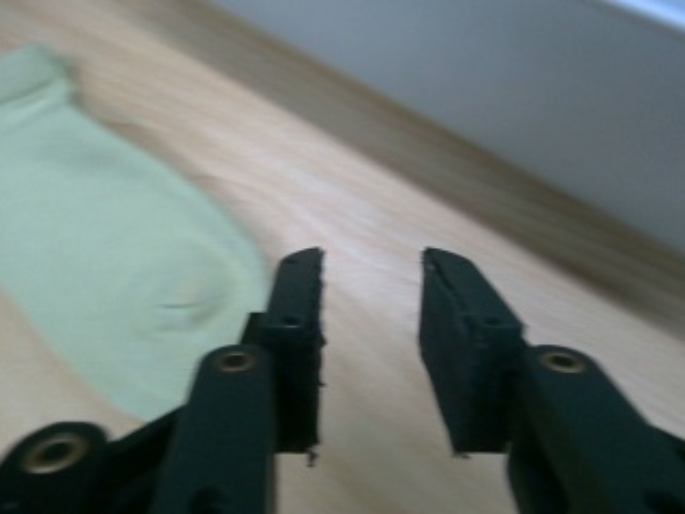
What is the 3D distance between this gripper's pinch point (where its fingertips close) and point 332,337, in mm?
44

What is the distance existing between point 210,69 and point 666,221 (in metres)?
0.174

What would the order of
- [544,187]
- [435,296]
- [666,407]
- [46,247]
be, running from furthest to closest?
[46,247] → [544,187] → [666,407] → [435,296]

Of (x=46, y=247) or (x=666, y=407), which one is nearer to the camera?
(x=666, y=407)

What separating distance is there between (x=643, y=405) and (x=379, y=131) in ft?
0.395

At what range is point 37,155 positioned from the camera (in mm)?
194

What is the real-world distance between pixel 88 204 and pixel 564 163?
172 mm

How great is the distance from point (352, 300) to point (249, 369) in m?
0.087

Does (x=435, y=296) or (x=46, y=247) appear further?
(x=46, y=247)

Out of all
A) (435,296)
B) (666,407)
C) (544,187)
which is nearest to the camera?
(435,296)

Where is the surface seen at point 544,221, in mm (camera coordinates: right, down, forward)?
(66, -12, 153)

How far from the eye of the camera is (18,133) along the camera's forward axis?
200 mm

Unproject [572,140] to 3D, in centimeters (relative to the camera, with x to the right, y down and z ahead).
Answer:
(6.2, -3.1, 12.6)

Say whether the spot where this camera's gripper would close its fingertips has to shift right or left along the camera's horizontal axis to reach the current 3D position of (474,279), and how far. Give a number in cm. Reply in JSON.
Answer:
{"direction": "right", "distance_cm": 1.8}

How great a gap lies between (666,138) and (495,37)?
4.4 centimetres

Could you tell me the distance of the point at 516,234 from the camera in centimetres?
15.3

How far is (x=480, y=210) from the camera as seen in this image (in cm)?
15.7

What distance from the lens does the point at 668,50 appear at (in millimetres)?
84

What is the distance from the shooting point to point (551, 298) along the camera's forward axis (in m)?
0.145

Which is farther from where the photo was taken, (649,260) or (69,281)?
(69,281)

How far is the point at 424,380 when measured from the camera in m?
0.142

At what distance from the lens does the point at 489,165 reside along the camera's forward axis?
0.533ft

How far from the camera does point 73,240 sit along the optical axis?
0.582 feet

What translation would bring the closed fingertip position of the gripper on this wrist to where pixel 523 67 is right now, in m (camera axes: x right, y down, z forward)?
(0.037, -0.052, 0.000)

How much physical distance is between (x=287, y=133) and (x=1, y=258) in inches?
4.86

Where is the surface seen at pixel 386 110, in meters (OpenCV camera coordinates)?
(0.016, -0.055, 0.176)

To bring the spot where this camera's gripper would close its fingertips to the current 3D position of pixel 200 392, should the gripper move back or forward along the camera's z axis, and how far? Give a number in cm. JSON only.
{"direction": "back", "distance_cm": 5.0}
